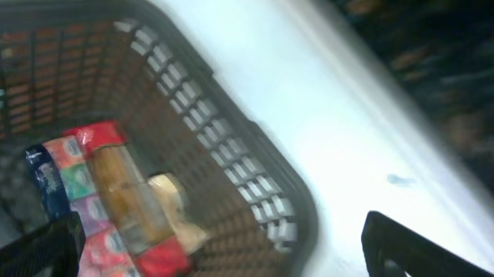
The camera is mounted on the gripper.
The blue tissue pack lies ahead of the gripper tips, along the gripper axis, by 0.25 meters.
The separation between the fingertips and the red packet located at (164, 261) measures 0.38 meters.
To line up with the blue tissue pack, the gripper must shift left.
